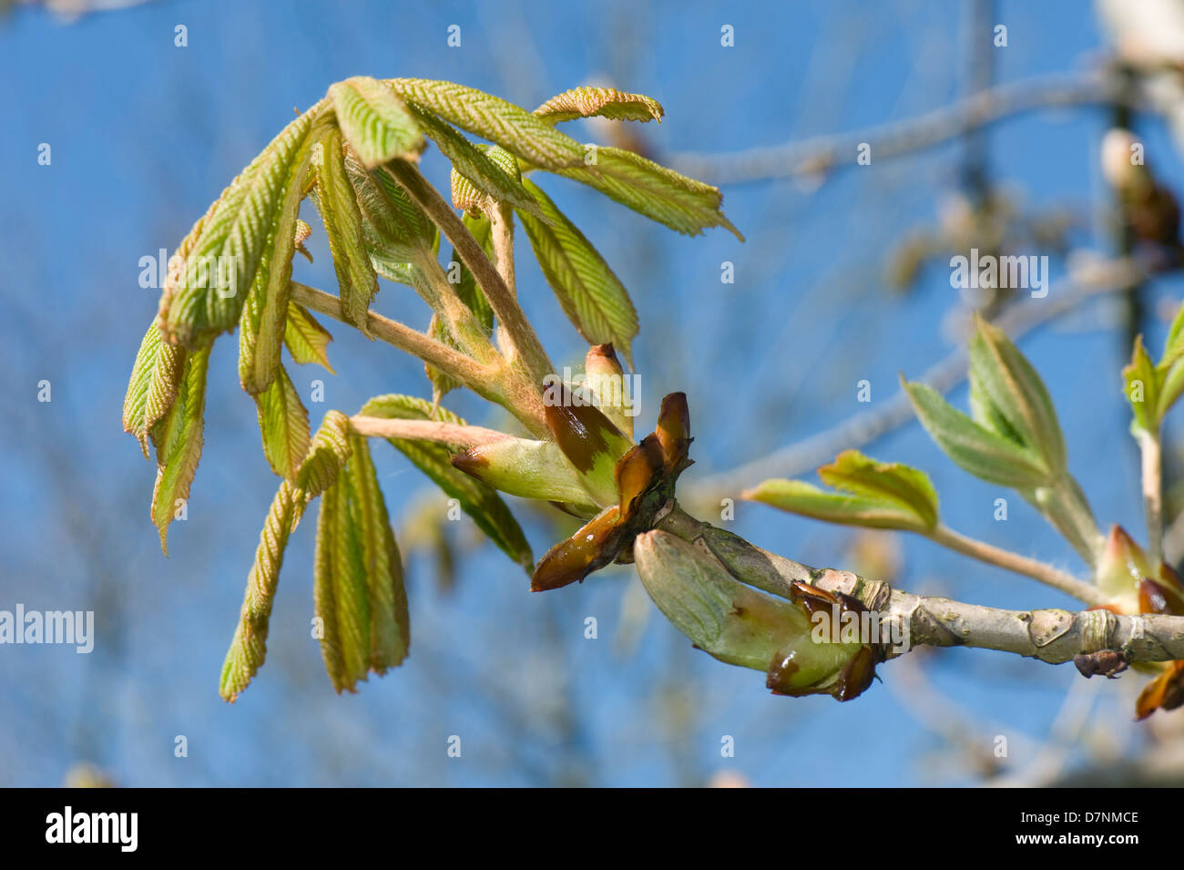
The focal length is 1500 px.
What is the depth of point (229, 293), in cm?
21.9
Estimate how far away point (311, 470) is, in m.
0.27
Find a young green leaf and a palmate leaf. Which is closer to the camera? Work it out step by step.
Young green leaf: pixel (240, 245), depth ≈ 22.2 cm
Palmate leaf: pixel (276, 546), depth ≈ 26.6 cm
Compare the depths: 22.2 < 26.6
Closer to the camera: young green leaf
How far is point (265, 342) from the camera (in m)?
0.24
